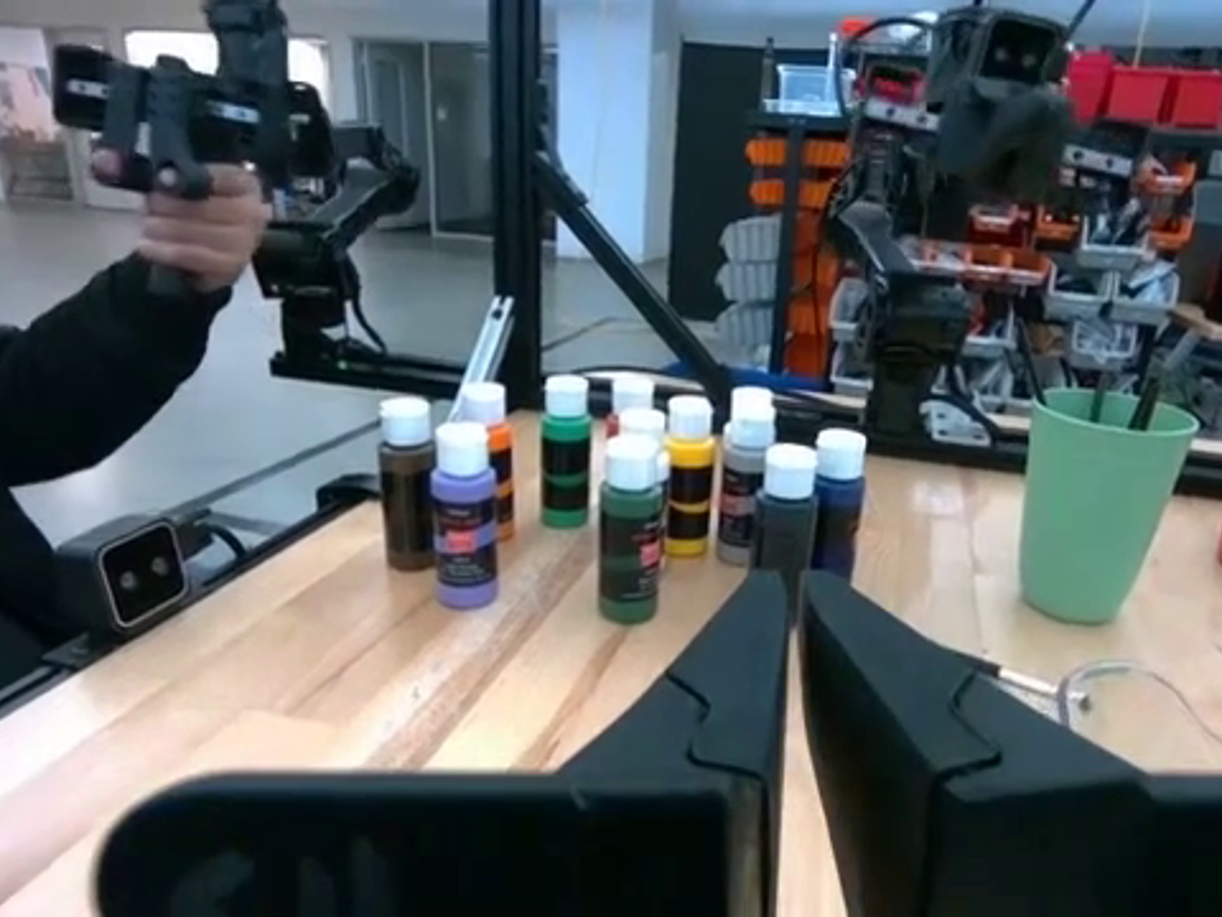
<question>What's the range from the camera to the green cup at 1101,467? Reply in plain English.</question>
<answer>Along the camera's viewing axis, the green cup at 1101,467 is 437 millimetres out.</answer>
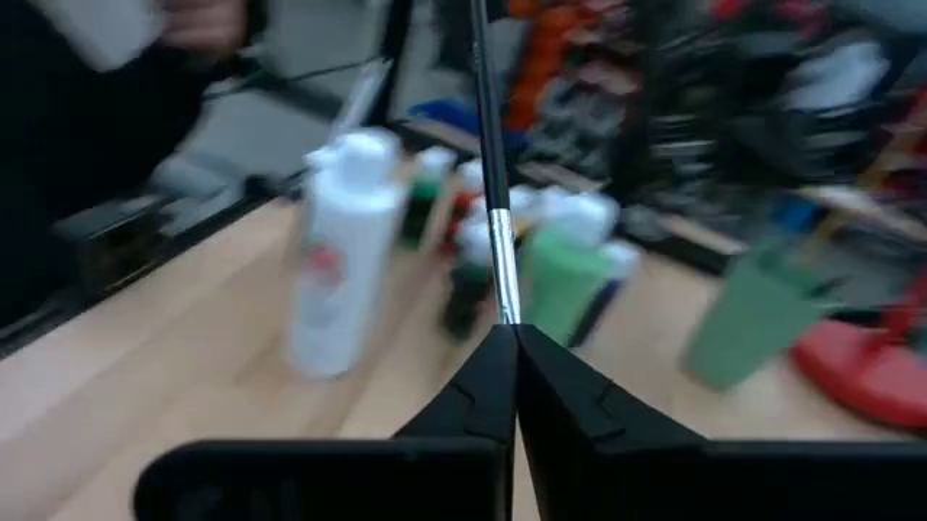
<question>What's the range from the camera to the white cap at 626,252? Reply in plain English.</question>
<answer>Along the camera's viewing axis, the white cap at 626,252 is 390 millimetres out.</answer>
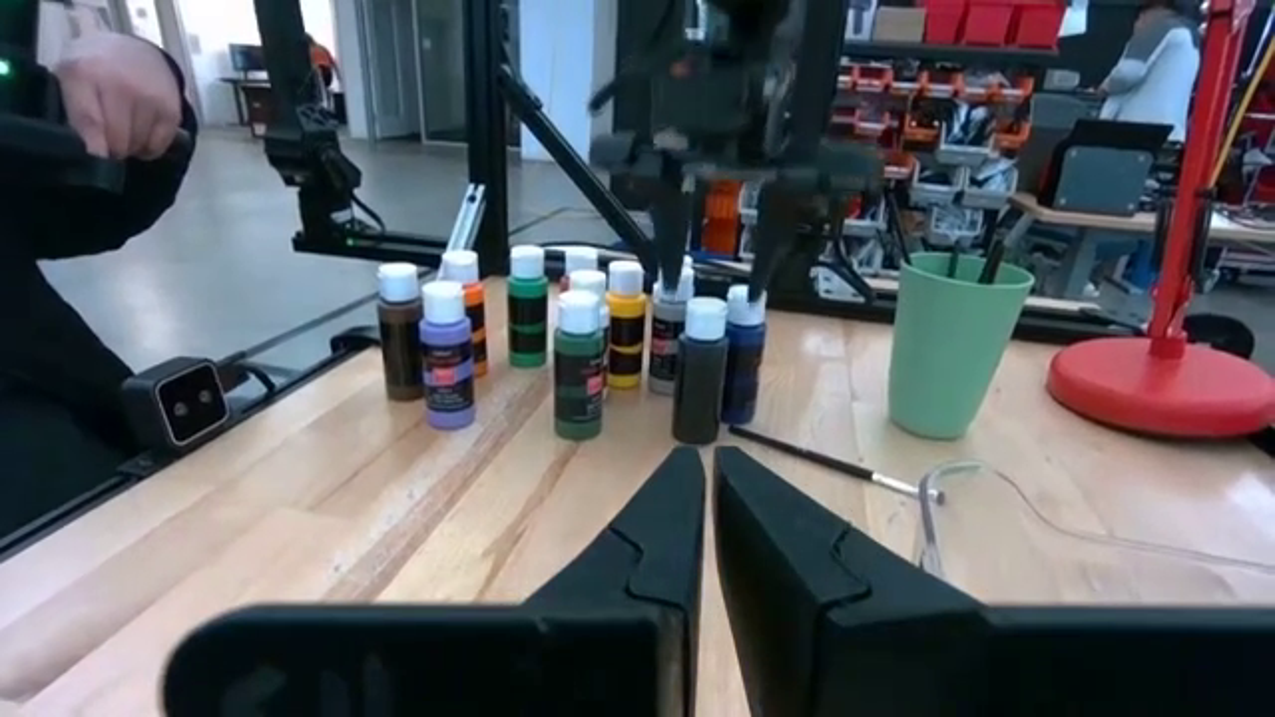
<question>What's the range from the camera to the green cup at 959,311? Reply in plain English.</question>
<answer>Along the camera's viewing axis, the green cup at 959,311 is 425 millimetres out.</answer>
